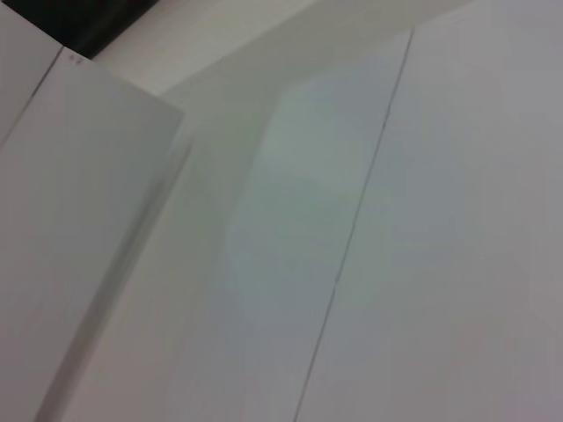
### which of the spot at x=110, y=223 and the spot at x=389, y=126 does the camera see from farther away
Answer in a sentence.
It would be the spot at x=110, y=223.

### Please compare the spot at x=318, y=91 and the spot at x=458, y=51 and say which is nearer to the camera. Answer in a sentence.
It looks like the spot at x=458, y=51 is nearer.

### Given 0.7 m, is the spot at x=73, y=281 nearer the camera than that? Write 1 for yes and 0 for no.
0

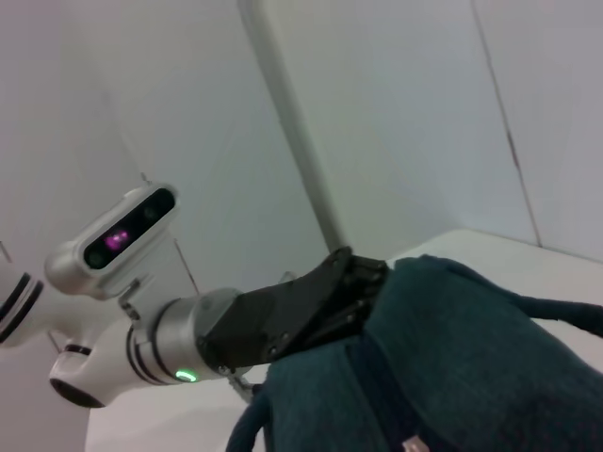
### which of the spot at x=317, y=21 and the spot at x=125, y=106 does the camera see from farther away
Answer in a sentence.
It would be the spot at x=125, y=106.

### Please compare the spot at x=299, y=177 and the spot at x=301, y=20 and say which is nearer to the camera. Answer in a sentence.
It looks like the spot at x=301, y=20 is nearer.

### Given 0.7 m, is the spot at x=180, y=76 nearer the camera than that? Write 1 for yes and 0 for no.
0

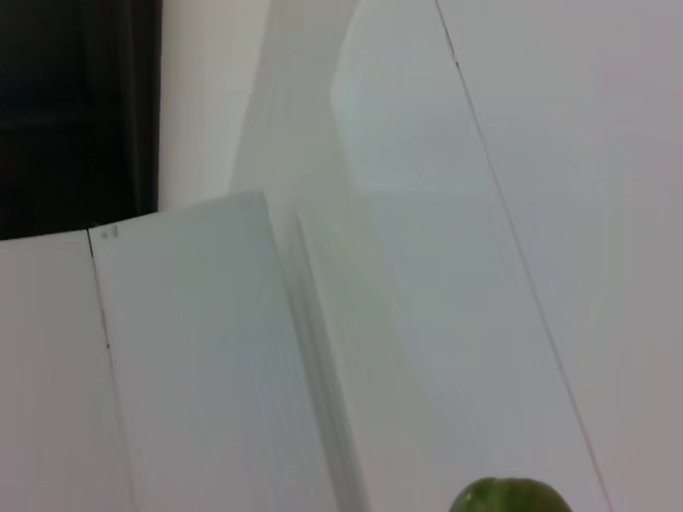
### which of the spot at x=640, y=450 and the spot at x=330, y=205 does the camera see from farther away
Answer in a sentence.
It would be the spot at x=330, y=205.

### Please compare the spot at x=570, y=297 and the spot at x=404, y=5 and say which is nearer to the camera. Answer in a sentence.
It looks like the spot at x=570, y=297 is nearer.

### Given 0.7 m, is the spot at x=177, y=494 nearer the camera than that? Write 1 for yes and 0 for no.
0

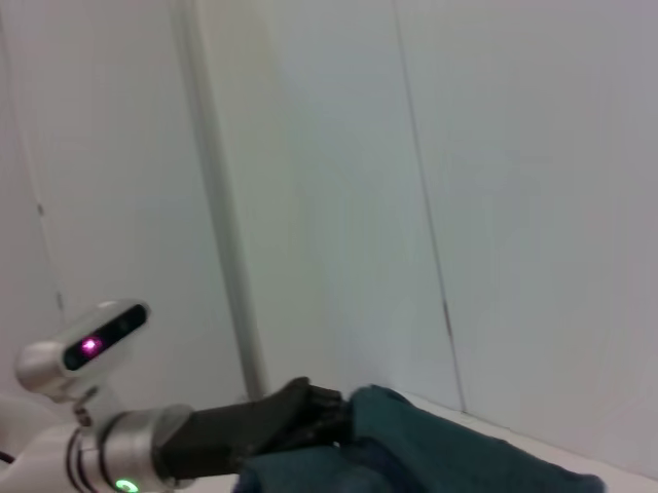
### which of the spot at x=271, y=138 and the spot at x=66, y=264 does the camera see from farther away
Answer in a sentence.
It would be the spot at x=66, y=264.

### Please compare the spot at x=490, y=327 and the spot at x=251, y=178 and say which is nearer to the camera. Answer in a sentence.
It looks like the spot at x=490, y=327 is nearer.

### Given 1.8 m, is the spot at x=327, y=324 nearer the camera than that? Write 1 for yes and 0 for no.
1

